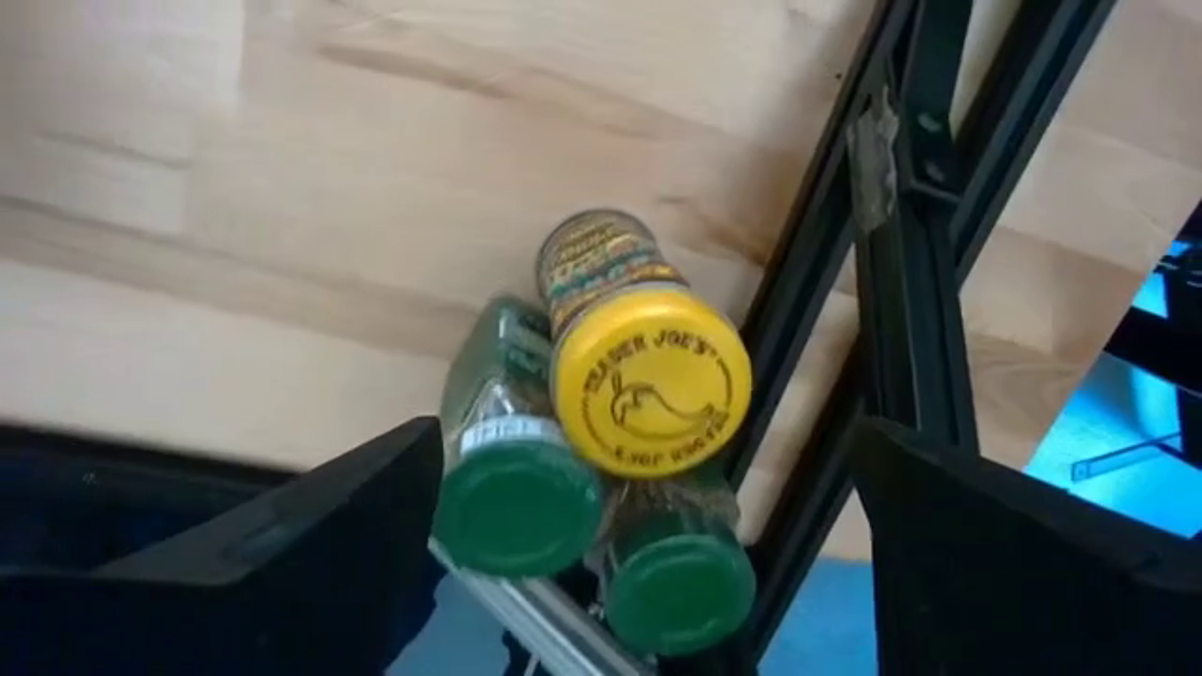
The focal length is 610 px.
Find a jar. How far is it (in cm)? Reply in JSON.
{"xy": [648, 359], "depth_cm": 14.4}
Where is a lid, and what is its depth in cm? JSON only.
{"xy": [523, 498], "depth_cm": 15.9}
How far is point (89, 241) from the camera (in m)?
0.216
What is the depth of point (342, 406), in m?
0.256
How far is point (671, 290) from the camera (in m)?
0.146
